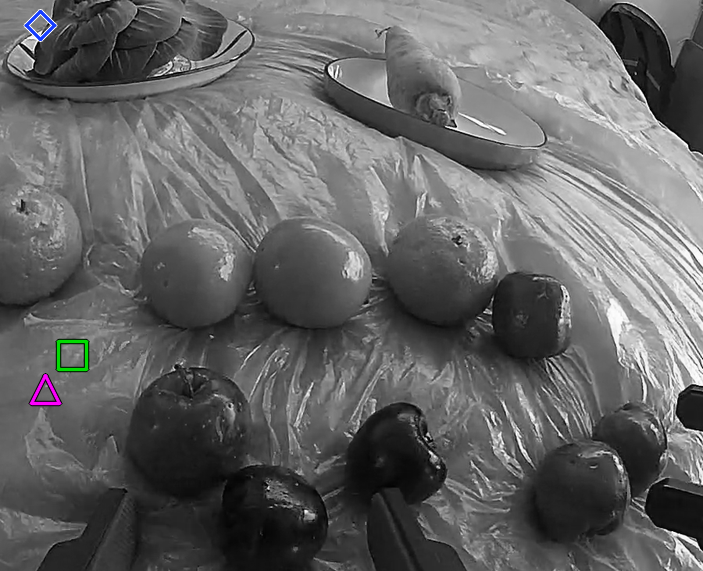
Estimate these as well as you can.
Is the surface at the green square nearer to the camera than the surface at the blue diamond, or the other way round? That's the surface at the green square.
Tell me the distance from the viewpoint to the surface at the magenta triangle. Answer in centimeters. Roughly 11.1 centimeters from the viewpoint.
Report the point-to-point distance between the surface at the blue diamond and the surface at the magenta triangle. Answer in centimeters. The distance is about 41.5 centimeters.
